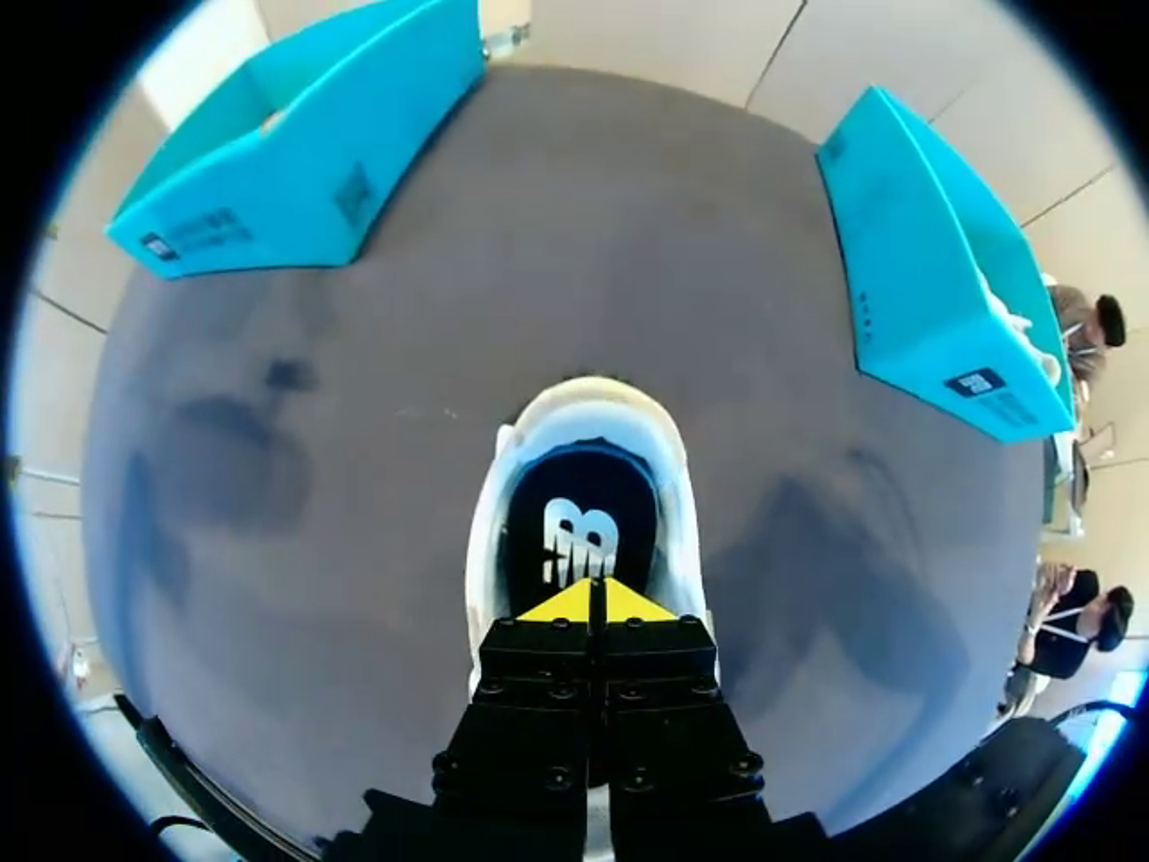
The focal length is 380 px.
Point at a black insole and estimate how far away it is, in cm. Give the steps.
Pixel: (593, 489)
Edge pixels: (502, 538), (656, 510)
Size in pixels = sqrt((656 - 502)^2 + (538 - 510)^2) = 157 px
Physical size ≈ 5.5 cm
Distance from the camera = focal length * physical size / size in pixels = 380 * 5.5 / 157 = 13.3 cm
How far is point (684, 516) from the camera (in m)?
0.125
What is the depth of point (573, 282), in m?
0.234
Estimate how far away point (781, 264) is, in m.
0.262
